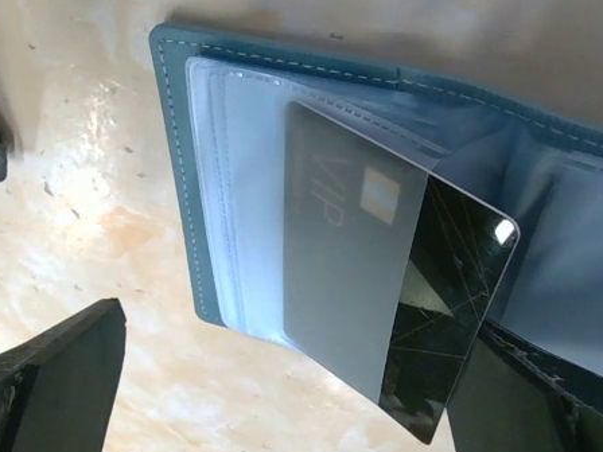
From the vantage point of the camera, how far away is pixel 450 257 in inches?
4.45

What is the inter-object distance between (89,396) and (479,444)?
80mm

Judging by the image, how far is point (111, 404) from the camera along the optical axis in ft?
0.45

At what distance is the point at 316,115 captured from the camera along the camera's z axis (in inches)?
4.76

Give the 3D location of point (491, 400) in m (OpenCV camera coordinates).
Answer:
(0.035, 0.032, 0.108)

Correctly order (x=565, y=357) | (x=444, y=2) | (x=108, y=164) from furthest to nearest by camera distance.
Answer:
1. (x=108, y=164)
2. (x=565, y=357)
3. (x=444, y=2)

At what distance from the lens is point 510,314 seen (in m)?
0.14

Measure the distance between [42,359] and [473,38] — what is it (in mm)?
101

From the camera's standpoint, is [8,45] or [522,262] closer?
[522,262]

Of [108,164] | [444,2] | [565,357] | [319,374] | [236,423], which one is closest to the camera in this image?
[444,2]

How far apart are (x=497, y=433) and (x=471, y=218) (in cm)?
3.9

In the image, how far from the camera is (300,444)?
0.23 metres

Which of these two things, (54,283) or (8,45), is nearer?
(8,45)

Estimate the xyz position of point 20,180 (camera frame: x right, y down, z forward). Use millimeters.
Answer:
(-91, -15, 188)

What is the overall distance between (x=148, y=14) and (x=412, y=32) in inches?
2.42

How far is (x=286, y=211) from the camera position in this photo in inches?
5.58

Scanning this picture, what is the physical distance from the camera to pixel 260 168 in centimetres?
14.1

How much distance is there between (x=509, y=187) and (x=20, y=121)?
0.14 meters

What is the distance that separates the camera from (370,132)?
0.12m

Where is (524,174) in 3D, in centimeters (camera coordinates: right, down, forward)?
(4.6, -1.1, 12.2)

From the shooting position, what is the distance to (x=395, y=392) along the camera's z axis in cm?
14.1

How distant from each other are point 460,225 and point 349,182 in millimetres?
26

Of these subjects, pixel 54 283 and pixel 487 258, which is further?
pixel 54 283
